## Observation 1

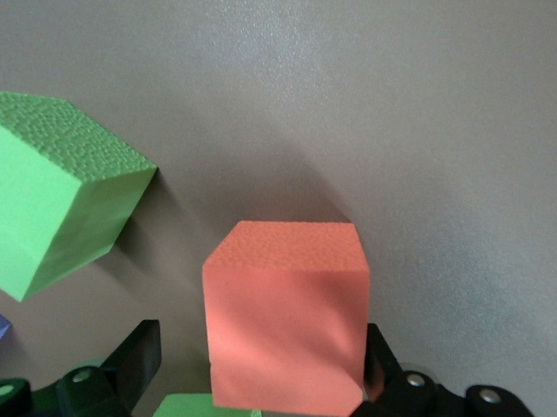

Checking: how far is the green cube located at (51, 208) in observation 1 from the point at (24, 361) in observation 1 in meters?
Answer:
around 0.159 m
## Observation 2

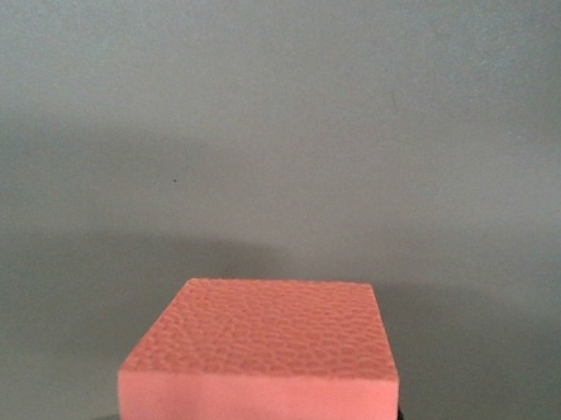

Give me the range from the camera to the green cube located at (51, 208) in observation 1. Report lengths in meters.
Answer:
around 0.114 m
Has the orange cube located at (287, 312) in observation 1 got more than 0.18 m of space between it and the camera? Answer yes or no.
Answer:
no
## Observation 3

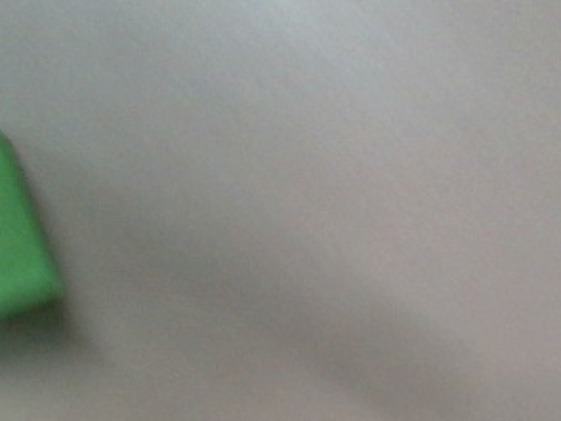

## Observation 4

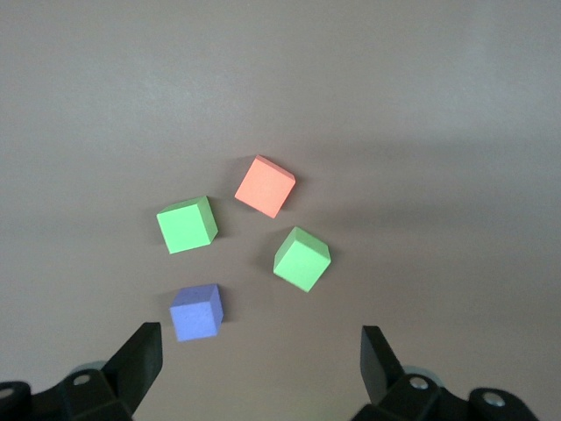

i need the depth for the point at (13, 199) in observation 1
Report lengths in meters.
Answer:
around 0.114 m
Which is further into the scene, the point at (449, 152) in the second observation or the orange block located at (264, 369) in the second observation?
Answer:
the point at (449, 152) in the second observation
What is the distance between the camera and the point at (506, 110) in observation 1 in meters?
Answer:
around 0.148 m
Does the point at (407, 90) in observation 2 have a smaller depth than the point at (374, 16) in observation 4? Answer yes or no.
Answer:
yes
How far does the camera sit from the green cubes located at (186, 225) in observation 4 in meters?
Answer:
around 0.459 m
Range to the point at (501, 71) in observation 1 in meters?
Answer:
around 0.144 m
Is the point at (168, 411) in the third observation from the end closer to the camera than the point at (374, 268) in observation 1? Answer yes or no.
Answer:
yes
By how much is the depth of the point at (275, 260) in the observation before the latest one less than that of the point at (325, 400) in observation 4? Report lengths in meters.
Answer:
0.355 m
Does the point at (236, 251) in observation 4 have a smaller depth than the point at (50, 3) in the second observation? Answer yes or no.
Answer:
no
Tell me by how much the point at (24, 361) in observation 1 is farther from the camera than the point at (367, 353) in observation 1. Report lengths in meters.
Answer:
around 0.082 m
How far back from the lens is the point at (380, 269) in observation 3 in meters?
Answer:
around 0.243 m
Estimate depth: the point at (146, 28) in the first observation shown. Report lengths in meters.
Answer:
around 0.156 m
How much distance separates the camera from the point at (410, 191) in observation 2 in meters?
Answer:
around 0.233 m
